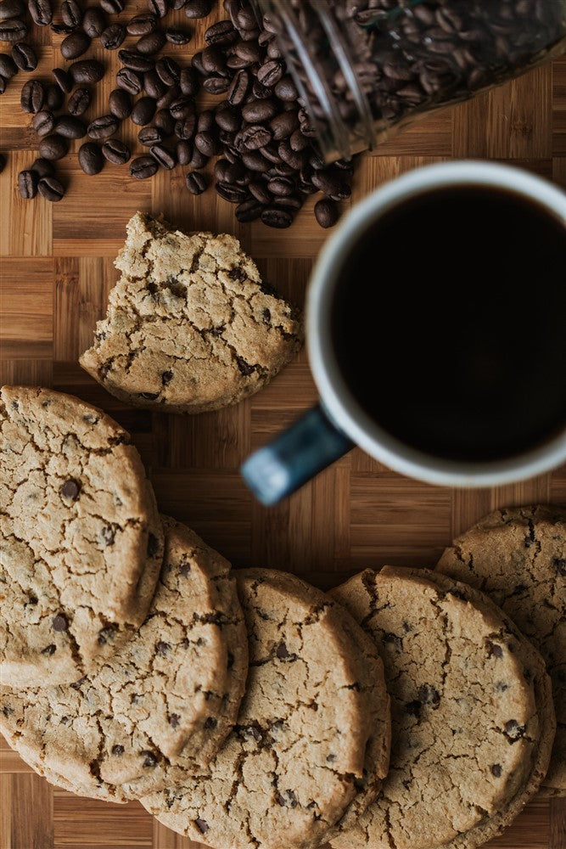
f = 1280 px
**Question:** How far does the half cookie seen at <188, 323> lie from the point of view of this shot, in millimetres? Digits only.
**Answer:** 391

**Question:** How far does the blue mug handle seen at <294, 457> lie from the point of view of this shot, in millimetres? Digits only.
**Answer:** 293

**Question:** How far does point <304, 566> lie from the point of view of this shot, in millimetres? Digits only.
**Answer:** 407

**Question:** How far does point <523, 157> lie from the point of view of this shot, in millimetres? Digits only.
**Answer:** 399

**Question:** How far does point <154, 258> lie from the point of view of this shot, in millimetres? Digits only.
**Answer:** 391

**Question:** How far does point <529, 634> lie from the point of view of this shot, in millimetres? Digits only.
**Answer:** 390

